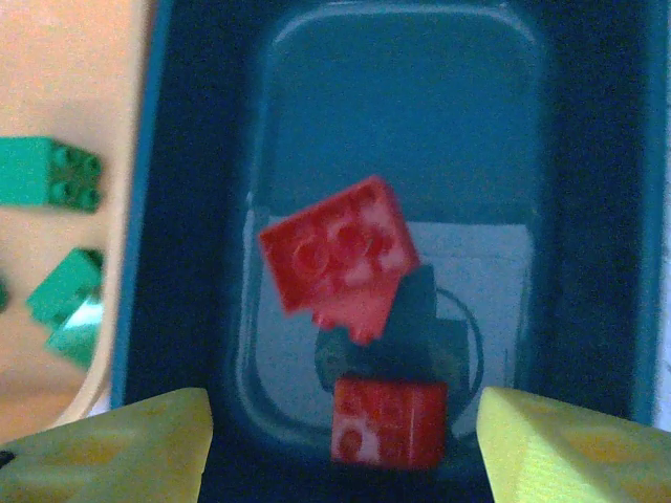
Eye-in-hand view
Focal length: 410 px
The arm brings its fingertips to the teal tray located at column 587, row 126 by translating the gripper 9.0 cm to the right, 4.9 cm up and 8.7 cm forward.
The arm brings its fingertips to the orange-yellow tray located at column 115, row 63 by translating the gripper 12.0 cm to the left, 6.8 cm up and 17.1 cm forward.
The arm brings its fingertips to the blurred red brick located at column 338, row 257 by translating the gripper 0.1 cm to the left, 0.1 cm up and 7.4 cm forward.
